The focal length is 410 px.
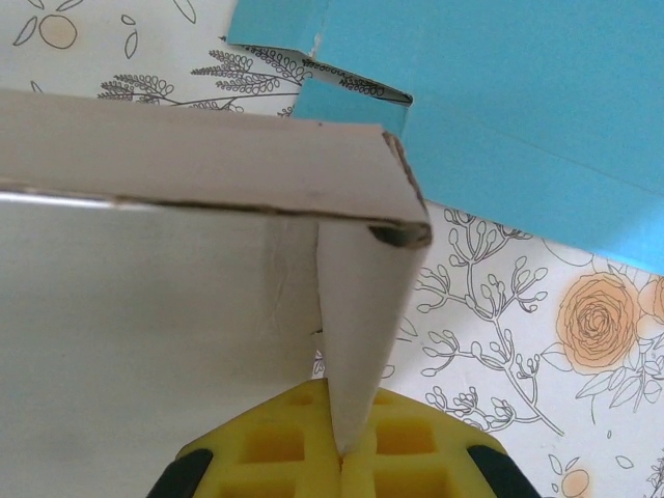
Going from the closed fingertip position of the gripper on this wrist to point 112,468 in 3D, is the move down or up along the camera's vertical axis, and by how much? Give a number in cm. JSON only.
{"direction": "down", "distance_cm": 3.3}

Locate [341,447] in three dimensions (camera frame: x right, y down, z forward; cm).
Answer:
(0.1, 3.1, 6.3)

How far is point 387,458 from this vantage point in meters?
0.061

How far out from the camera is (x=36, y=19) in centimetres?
11.1

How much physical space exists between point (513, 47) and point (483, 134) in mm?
28

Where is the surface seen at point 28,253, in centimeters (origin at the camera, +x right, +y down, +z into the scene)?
(-7.8, 0.1, 10.2)

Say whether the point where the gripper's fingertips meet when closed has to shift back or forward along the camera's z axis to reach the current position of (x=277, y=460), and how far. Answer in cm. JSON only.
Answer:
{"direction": "back", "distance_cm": 2.1}

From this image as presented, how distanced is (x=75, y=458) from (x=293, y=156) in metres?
0.122

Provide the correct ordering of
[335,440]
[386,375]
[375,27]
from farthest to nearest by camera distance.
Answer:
[386,375]
[375,27]
[335,440]

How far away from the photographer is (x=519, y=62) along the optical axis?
124 millimetres

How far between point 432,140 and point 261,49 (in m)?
0.059

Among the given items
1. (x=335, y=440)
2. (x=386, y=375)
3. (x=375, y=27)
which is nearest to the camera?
(x=335, y=440)

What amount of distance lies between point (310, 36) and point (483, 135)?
5.9cm

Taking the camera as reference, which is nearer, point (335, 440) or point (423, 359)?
point (335, 440)

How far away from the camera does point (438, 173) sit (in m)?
0.124

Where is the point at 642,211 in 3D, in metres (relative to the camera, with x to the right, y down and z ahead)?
(0.112, -0.014, 0.146)

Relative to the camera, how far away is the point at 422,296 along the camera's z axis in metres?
0.141

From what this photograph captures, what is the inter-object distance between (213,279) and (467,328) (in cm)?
9.0

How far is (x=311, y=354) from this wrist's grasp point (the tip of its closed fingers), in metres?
0.031

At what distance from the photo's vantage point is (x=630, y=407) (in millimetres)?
164

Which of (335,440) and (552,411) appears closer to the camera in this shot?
(335,440)

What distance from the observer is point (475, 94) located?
0.122 m

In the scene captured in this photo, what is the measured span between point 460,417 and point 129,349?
11.4 centimetres

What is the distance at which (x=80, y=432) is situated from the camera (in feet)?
0.392

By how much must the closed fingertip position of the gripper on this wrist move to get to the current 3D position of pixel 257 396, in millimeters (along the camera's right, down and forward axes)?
(-25, 10, 32)

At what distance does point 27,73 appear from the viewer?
111 mm

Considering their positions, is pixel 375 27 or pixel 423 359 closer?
pixel 375 27
